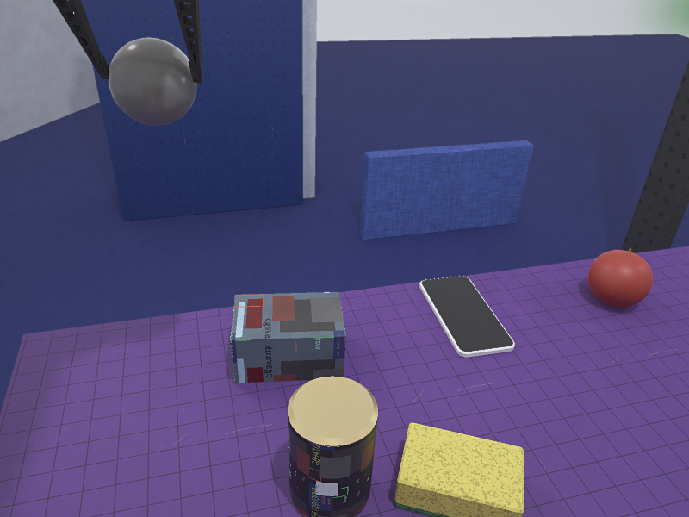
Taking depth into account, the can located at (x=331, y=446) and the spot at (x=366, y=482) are 7.5 centimetres apart.
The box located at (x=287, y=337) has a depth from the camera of 60.0 centimetres.
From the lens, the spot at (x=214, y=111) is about 199.5 centimetres away.
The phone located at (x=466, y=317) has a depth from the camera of 72.9 centimetres.
